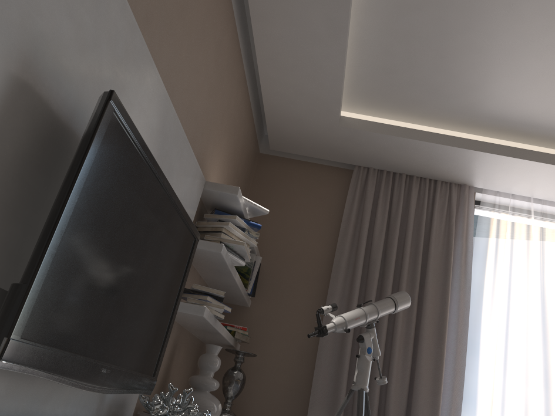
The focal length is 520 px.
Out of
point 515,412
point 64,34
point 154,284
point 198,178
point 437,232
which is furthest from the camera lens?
point 437,232

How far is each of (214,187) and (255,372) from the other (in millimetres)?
1574

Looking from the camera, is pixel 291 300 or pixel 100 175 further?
pixel 291 300

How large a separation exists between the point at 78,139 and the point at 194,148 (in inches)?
46.0

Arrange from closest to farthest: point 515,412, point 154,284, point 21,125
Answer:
1. point 21,125
2. point 154,284
3. point 515,412

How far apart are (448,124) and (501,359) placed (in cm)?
176

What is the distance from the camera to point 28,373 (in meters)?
1.25

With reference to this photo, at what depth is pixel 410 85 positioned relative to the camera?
3379mm

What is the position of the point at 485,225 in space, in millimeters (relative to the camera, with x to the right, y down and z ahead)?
(1649, 140, 3944)

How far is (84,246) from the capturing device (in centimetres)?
138

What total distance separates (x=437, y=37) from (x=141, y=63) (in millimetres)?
1835

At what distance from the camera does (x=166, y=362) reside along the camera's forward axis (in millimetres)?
2897

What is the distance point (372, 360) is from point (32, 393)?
76.5 inches

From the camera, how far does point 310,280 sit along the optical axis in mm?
3938

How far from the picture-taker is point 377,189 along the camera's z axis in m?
4.14

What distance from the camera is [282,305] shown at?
12.7 feet

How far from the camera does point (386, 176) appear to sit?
416cm

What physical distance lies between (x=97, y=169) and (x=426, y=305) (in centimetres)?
282

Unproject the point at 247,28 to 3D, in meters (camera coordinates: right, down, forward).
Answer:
(-0.18, -1.12, 3.25)

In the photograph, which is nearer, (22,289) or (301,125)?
(22,289)

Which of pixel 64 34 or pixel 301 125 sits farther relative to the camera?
pixel 301 125

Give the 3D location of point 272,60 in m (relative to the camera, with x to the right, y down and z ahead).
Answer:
(-0.03, -0.91, 3.21)

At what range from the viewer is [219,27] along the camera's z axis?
107 inches
